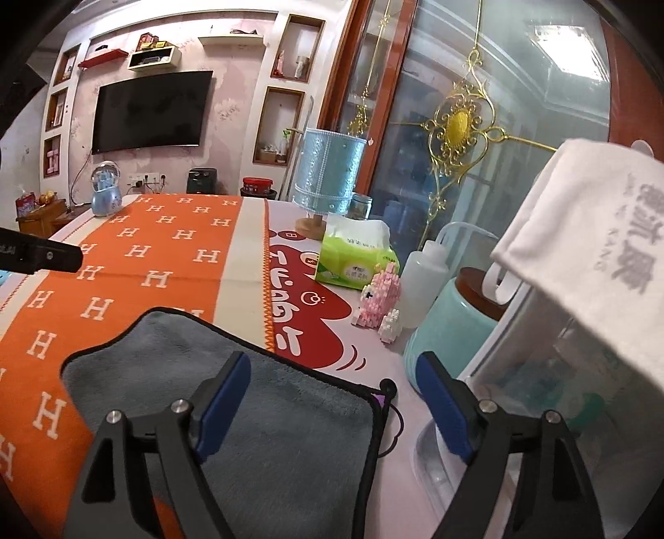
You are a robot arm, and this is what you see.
**Question:** Camera distance of pixel (367, 289) in inches?
**Answer:** about 13.4 in

**Question:** Check whether the distance from the camera to pixel (480, 311) is below 5 in.
**Answer:** no

**Question:** Pixel (178, 409) is it farther from camera than pixel (237, 193)?
**Answer:** no

**Question:** Please report the distance between the lens and pixel (361, 278). Answer in inches.
**Answer:** about 16.4 in

